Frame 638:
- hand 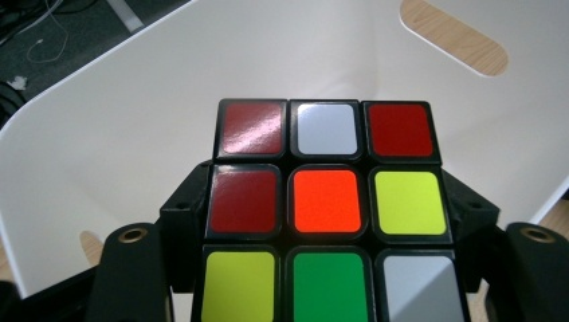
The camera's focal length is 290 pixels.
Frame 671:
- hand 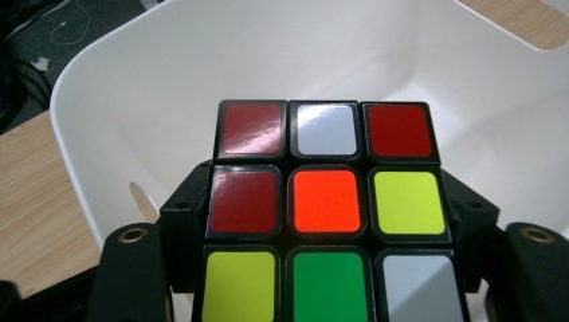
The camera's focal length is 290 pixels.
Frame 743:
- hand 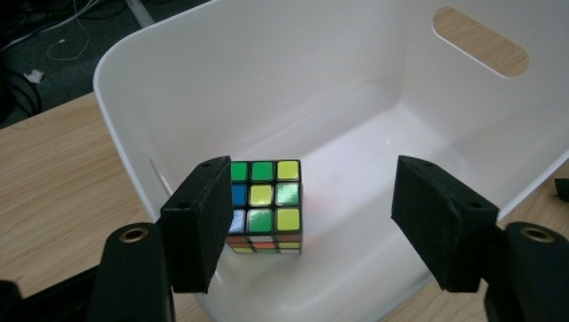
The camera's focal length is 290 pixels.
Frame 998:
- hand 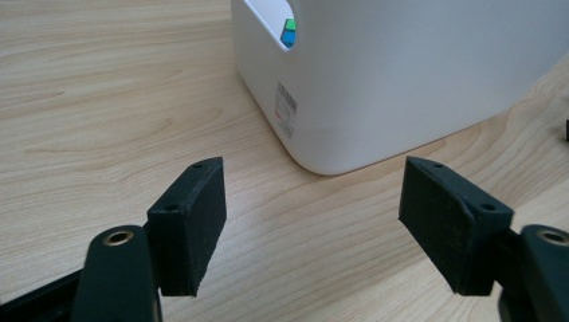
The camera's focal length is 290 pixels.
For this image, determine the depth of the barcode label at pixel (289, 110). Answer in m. roughly 0.19 m
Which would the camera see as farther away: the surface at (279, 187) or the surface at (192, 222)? the surface at (279, 187)
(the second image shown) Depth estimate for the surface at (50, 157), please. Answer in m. roughly 0.29 m
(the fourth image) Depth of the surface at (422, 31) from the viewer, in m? roughly 0.13 m
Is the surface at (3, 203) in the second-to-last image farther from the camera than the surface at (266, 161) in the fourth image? yes
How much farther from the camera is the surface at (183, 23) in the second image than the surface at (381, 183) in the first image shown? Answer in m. 0.09 m
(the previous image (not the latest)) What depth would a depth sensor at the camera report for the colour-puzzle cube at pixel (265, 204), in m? roughly 0.20 m
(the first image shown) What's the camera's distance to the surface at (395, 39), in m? roughly 0.23 m
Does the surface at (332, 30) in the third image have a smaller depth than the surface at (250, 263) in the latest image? no
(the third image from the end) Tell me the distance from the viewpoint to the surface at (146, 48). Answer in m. roughly 0.15 m
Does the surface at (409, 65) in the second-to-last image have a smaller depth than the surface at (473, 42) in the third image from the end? no
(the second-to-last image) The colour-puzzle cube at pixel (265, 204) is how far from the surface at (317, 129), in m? roughly 0.13 m
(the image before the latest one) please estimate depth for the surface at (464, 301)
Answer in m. roughly 0.22 m
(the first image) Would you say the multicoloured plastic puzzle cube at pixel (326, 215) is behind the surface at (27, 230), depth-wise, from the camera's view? no
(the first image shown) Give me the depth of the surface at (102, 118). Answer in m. roughly 0.17 m
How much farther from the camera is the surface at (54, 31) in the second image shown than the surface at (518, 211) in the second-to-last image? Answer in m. 1.12 m
